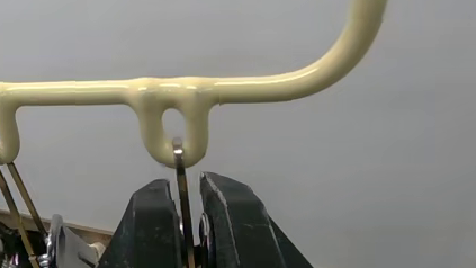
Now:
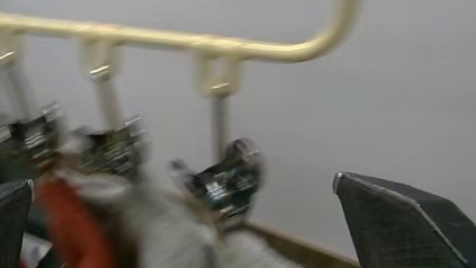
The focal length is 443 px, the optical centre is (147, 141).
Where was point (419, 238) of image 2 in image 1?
on the gripper
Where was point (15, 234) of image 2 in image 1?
on the gripper
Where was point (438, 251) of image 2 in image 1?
on the gripper
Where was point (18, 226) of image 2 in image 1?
on the gripper
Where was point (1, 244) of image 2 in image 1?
on the gripper
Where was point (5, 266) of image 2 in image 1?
on the gripper
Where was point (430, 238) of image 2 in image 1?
on the gripper
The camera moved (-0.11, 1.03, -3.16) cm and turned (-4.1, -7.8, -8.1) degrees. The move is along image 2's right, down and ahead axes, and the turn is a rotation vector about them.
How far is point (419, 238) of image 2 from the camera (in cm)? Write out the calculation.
Match in image 1: it moves with the camera, so can't triangulate
Estimated depth ≈ 7.5 cm
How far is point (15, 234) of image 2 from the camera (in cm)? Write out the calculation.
Match in image 1: it moves with the camera, so can't triangulate
Estimated depth ≈ 9.6 cm
